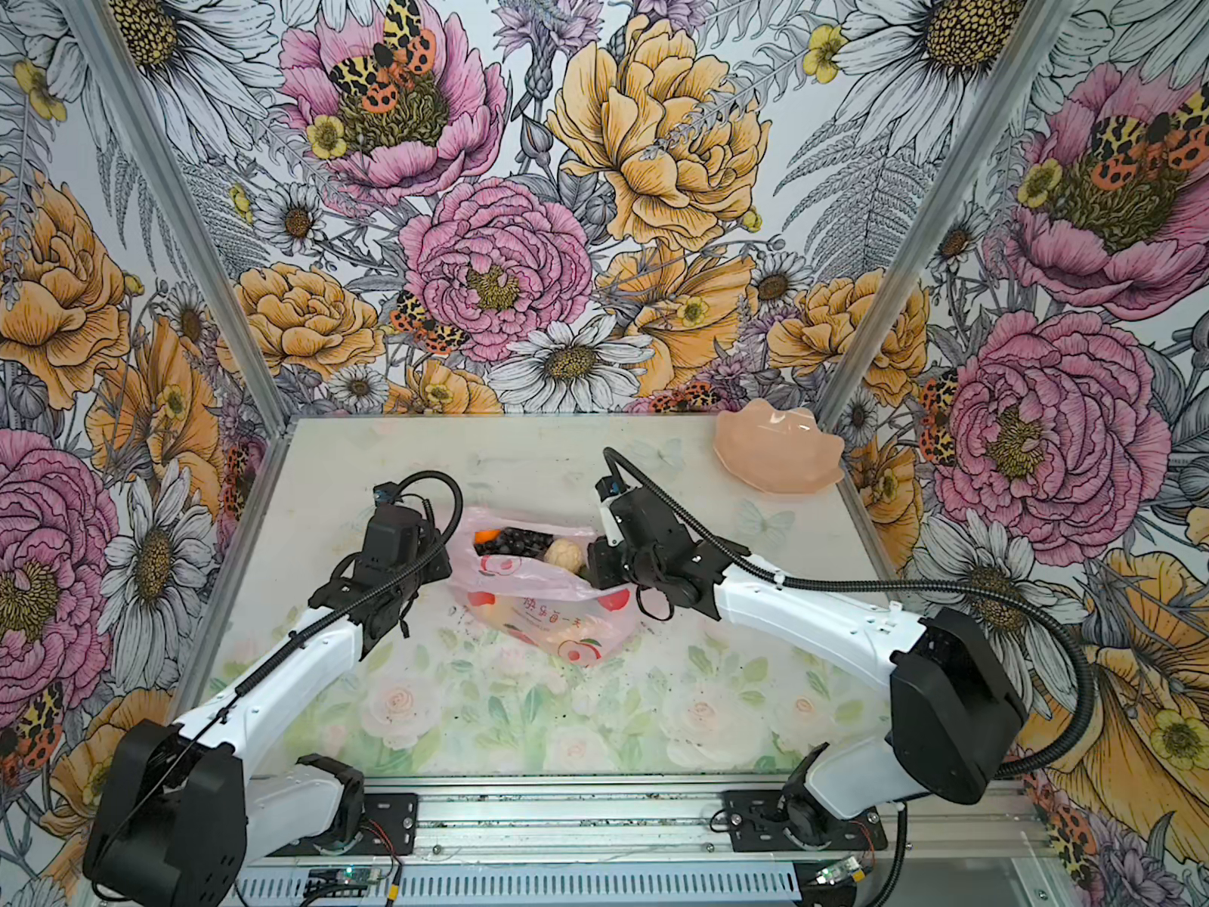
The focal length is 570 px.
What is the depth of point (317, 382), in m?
1.213
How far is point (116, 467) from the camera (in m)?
0.790
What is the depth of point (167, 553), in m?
0.897
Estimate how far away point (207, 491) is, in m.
1.004
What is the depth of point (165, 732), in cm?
43.0
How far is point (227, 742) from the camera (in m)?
0.435
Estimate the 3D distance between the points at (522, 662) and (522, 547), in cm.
18.5
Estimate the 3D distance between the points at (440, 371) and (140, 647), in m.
0.696
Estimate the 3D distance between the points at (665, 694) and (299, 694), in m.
0.563
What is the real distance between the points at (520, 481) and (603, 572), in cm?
39.2
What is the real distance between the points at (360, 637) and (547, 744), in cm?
37.6
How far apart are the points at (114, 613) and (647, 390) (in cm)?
100.7
